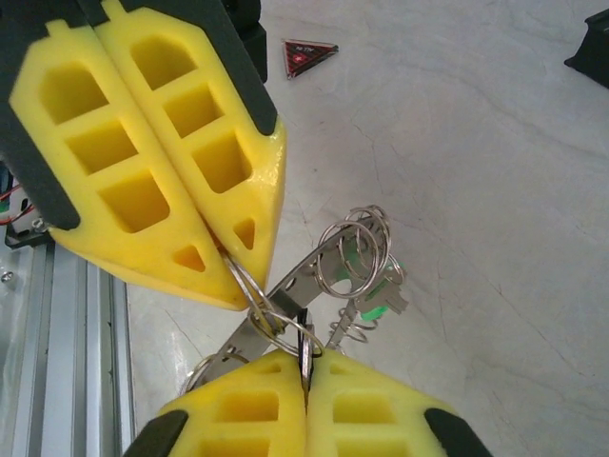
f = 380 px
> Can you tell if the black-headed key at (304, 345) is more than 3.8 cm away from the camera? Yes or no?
yes
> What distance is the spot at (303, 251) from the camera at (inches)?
It's roughly 11.3 in from the lens.
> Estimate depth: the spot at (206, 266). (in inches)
Its depth is about 3.0 in.
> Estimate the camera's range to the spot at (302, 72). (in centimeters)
Approximately 40.6 cm.
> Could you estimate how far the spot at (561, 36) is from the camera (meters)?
Somewhere near 0.380 m.
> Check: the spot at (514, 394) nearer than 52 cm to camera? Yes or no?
yes
